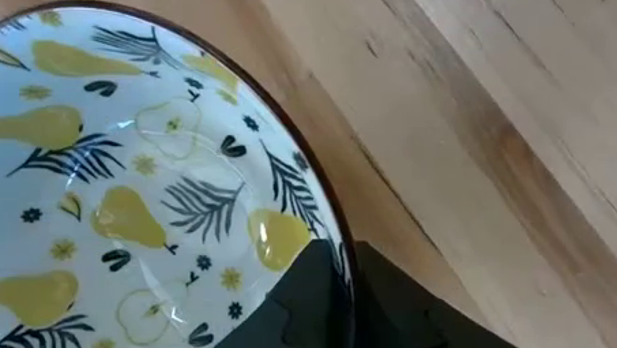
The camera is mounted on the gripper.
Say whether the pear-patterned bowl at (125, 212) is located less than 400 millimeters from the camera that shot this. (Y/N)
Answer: Y.
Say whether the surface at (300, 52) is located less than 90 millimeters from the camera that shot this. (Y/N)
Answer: N.
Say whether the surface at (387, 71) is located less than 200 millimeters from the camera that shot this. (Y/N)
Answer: Y.
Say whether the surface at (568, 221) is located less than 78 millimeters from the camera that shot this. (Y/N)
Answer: N.
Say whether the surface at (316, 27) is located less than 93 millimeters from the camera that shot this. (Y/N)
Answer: N.
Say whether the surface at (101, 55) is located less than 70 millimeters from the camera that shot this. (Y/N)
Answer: N.
